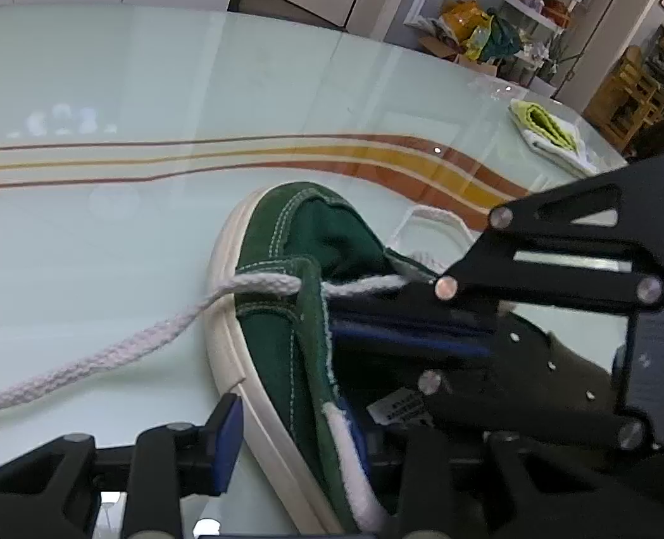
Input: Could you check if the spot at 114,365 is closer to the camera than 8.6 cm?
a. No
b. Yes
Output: a
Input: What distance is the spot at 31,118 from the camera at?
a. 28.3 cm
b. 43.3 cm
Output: a
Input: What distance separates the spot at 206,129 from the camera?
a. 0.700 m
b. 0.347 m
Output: b
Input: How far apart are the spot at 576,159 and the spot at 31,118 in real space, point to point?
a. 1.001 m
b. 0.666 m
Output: b
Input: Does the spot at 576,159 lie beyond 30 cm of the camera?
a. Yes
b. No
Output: a
